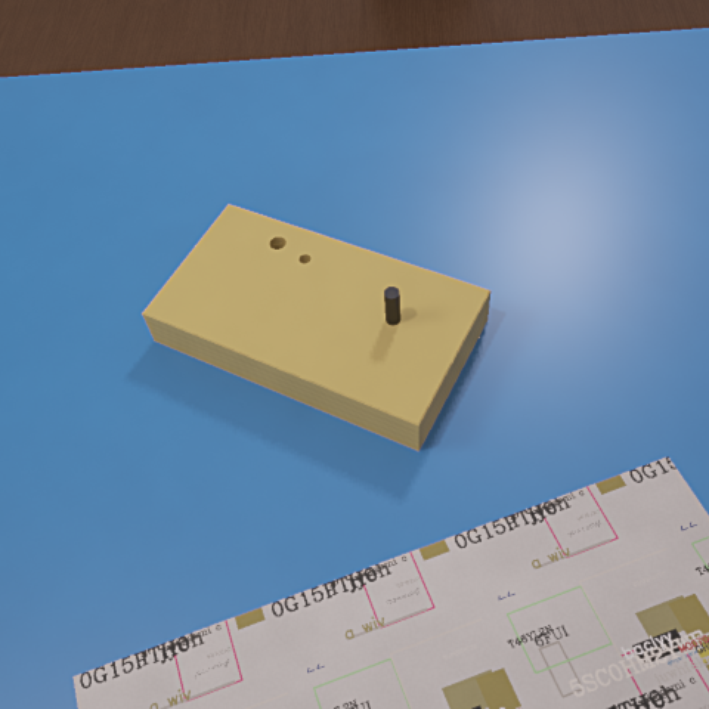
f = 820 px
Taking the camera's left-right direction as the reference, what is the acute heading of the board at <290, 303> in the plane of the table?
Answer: About 27 deg
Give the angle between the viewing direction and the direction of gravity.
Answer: About 35 deg
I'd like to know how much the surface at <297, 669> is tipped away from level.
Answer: About 0 deg
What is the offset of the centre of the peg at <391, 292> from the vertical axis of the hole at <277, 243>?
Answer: About 6 centimetres
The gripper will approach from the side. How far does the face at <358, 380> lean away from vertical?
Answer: About 90 deg
